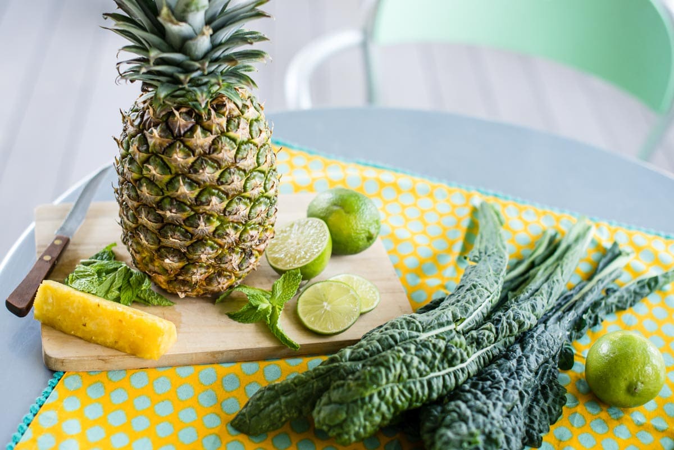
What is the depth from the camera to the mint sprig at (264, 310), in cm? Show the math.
Edges: (217, 299), (290, 299)
Actual span parallel to the image plane ≈ 5.6 cm
Span in the image = 290 - 217 = 73 px
Focal length ≈ 990 px
Distance = focal length × actual span / span in the image = 990 × 5.6 / 73 = 75.9 cm
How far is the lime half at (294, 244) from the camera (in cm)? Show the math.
Edges: (265, 250), (332, 249)
Actual span parallel to the image plane ≈ 5.3 cm
Span in the image = √((332 - 265)² + (250 - 249)²) = 67 px
Distance = focal length × actual span / span in the image = 990 × 5.3 / 67 = 78.3 cm
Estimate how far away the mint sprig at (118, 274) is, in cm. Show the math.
Edges: (109, 244), (169, 306)
Actual span parallel to the image plane ≈ 6.6 cm
Span in the image = √((169 - 109)² + (306 - 244)²) = 86 px
Distance = focal length × actual span / span in the image = 990 × 6.6 / 86 = 76.0 cm
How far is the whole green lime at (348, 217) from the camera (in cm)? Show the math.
Edges: (327, 190), (367, 249)
Actual span parallel to the image plane ≈ 5.8 cm
Span in the image = √((367 - 327)² + (249 - 190)²) = 71 px
Distance = focal length × actual span / span in the image = 990 × 5.8 / 71 = 80.9 cm
